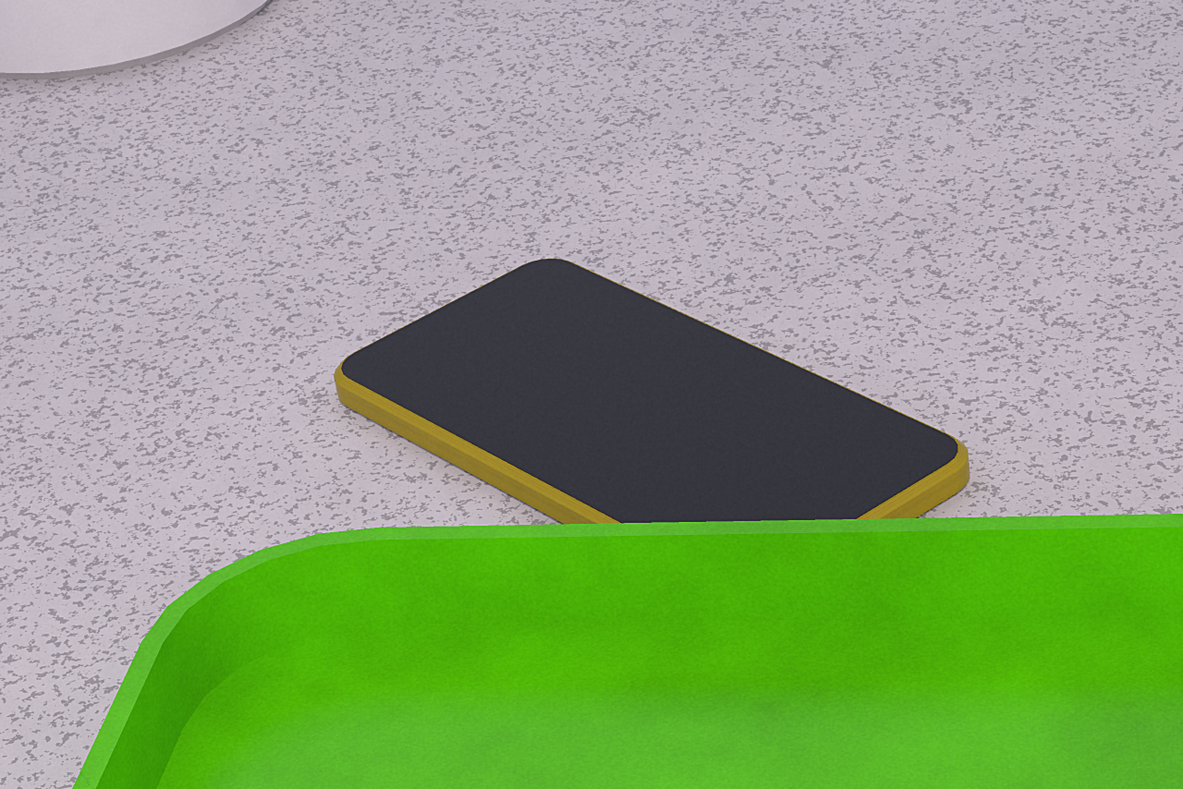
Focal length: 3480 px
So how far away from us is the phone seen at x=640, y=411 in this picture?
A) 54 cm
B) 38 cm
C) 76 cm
C
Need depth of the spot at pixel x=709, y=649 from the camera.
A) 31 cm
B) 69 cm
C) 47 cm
B
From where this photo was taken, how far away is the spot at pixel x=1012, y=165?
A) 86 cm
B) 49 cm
A
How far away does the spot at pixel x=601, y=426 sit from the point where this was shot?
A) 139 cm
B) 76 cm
B
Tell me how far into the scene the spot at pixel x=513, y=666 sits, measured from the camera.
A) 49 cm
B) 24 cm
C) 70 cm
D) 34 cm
C
